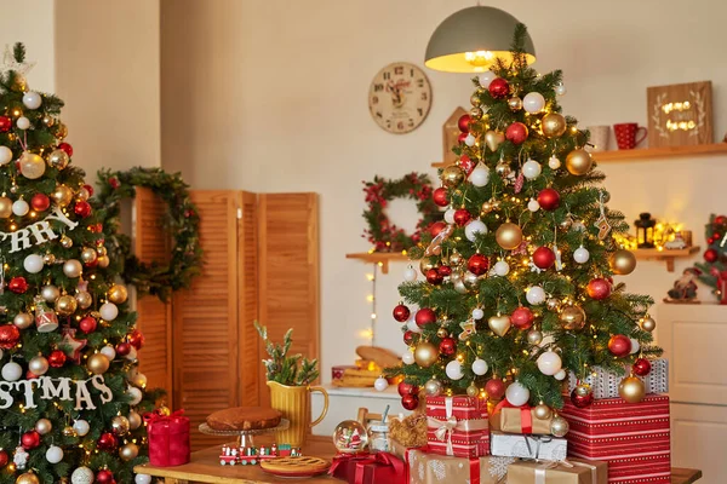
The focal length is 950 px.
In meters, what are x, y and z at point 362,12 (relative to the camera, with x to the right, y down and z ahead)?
(0.00, -1.46, 6.02)

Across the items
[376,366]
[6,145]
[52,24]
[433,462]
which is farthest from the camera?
[376,366]

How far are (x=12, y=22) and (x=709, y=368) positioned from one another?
12.6ft

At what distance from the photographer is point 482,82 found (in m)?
3.20

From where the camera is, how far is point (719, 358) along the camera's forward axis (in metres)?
4.55

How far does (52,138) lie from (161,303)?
5.27 feet

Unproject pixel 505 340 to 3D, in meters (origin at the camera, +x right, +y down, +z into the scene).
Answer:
(0.46, 0.32, 3.04)

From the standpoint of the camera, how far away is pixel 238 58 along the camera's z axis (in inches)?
253

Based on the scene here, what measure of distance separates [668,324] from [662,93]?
126 cm

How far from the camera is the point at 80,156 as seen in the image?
491cm

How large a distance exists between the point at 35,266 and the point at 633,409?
2.49 metres

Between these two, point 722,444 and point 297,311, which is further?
point 297,311

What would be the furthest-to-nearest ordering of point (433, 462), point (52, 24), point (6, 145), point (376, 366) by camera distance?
point (376, 366), point (52, 24), point (6, 145), point (433, 462)

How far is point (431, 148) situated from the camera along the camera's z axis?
579cm

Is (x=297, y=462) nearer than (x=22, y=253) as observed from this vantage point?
Yes

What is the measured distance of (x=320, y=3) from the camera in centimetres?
616

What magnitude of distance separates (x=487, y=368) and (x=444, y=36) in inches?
67.9

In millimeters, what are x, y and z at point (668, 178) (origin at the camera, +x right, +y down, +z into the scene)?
(1641, -343, 5102)

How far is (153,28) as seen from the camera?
5520 millimetres

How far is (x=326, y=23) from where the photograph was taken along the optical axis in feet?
20.1

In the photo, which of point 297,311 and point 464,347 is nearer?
point 464,347

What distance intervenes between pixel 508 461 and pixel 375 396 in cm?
246

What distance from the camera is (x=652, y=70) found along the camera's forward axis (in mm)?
5148
